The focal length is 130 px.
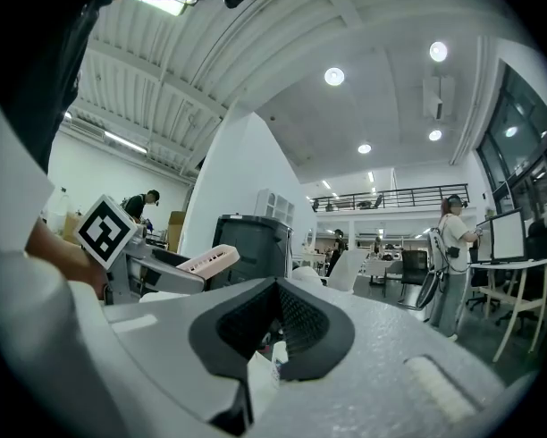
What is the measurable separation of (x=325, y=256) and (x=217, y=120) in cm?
431.9

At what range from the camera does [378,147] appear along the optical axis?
428.4 centimetres

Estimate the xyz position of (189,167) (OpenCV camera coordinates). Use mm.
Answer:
(-2133, -1292, 3001)

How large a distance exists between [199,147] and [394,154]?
6.939 metres

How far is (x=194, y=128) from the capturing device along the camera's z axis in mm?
1980

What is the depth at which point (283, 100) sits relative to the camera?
3.654m

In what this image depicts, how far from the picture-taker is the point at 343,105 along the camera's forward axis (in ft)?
10.811

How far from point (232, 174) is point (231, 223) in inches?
19.42

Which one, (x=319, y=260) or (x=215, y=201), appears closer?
(x=215, y=201)

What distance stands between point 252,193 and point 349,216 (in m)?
4.482

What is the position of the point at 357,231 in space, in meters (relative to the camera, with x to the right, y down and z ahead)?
(3.740, 0.558, 5.405)

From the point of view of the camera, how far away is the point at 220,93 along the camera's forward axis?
1352 millimetres

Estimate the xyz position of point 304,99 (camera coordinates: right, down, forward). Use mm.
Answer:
(1007, -3941, 3501)

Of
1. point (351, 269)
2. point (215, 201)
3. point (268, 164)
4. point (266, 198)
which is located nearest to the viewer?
point (351, 269)

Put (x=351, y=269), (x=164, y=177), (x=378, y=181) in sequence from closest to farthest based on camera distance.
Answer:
(x=351, y=269)
(x=164, y=177)
(x=378, y=181)

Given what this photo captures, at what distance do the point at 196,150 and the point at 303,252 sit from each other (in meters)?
3.617

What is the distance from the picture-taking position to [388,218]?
4.206 m

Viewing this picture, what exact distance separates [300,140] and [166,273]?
246.90 inches

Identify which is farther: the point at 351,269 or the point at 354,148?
the point at 354,148

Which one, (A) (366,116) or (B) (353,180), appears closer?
(A) (366,116)

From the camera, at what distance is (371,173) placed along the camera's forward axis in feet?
17.610

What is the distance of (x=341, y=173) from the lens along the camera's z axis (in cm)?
624.2

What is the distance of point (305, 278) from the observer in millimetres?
1421
